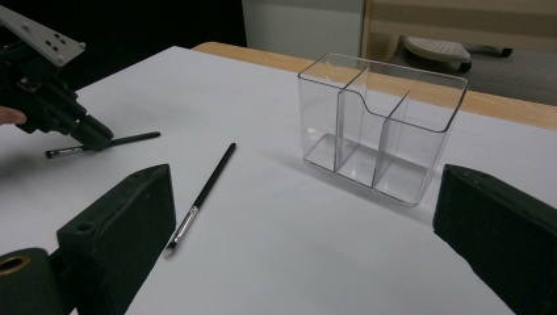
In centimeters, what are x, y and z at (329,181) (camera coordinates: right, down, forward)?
(5.3, 2.4, 29.3)

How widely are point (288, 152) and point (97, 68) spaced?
1072 mm

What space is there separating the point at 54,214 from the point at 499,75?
200.4cm

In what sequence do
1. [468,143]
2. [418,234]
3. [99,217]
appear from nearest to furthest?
[99,217] < [418,234] < [468,143]

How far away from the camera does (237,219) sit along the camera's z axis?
0.268 metres

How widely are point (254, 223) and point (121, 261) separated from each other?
0.202 m

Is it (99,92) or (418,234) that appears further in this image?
(99,92)

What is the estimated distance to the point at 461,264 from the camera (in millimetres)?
216

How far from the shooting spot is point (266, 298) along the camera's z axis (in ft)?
0.692

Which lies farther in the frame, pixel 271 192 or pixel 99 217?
pixel 271 192

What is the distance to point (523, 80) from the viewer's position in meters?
1.498

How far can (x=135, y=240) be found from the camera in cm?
7.0

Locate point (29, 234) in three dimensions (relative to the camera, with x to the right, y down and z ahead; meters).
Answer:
(-0.242, 0.075, 0.277)

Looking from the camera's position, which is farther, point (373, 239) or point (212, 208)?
point (212, 208)

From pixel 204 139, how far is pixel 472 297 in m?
0.311

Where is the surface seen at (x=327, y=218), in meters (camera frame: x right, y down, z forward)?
(0.046, 0.055, 0.259)

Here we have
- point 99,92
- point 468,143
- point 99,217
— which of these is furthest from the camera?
point 99,92

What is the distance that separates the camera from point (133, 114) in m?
0.431

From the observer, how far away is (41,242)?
10.56 inches

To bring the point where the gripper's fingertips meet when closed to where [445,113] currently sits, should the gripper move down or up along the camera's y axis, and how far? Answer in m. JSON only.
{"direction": "up", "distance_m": 0.047}

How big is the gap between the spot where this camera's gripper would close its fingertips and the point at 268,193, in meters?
0.179

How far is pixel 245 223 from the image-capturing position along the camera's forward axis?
264 mm

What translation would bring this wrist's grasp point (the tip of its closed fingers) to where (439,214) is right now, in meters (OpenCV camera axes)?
(0.044, 0.010, -0.019)

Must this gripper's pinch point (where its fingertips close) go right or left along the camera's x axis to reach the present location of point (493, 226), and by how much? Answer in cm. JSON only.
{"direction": "right", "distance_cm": 4.7}

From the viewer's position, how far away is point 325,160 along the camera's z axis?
0.976ft

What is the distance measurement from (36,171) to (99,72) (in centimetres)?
90.0

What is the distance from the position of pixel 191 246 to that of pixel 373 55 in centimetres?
158.5
